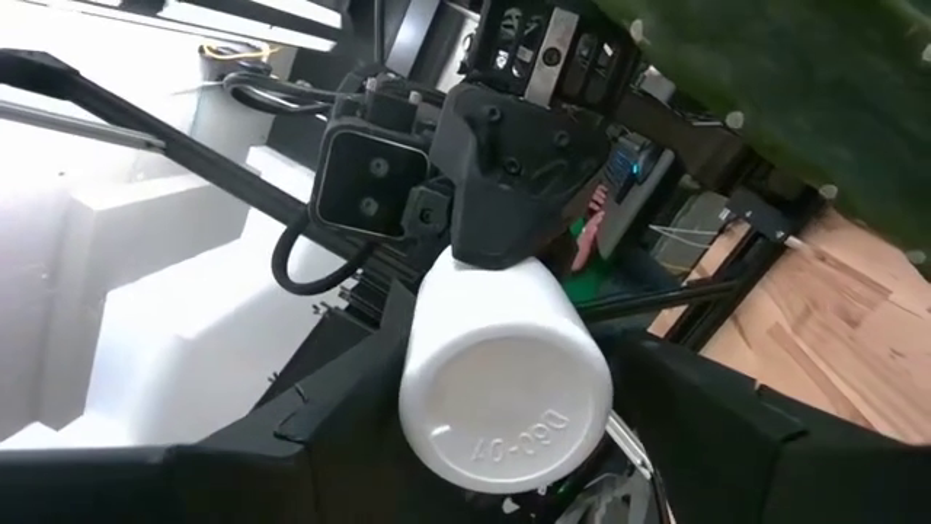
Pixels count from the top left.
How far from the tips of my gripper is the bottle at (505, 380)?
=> 1.9 centimeters.
